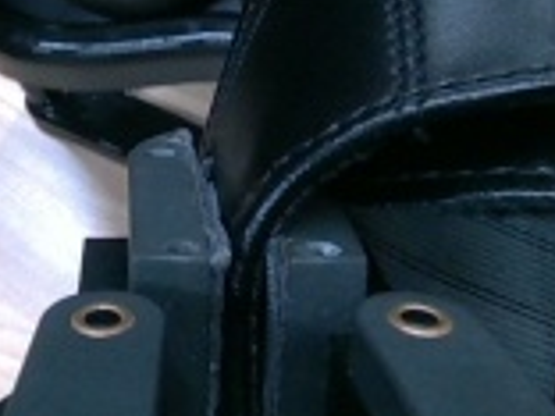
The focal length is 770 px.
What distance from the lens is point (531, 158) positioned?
0.087m

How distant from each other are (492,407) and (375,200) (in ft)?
0.100

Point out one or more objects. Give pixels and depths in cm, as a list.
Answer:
- black leather shoe [538,65]: 8.3 cm

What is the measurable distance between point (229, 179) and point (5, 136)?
0.285m

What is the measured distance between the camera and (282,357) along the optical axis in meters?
0.084

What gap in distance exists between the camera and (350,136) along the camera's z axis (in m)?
0.084

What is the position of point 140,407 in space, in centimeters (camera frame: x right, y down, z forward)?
(-1.1, 1.6, 6.3)

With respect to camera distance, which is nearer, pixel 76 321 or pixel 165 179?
pixel 76 321

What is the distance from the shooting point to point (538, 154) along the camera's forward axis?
8.7cm

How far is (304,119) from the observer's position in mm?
88

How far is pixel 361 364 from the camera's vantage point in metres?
0.075

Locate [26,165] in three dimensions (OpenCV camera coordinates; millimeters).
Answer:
(-116, -19, 343)

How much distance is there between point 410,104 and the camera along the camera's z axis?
82 mm

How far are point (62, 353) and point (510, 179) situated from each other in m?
0.049

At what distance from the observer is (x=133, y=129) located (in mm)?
333

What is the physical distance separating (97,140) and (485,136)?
0.266 metres

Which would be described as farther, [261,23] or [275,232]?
[261,23]

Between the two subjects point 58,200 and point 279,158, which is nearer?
point 279,158
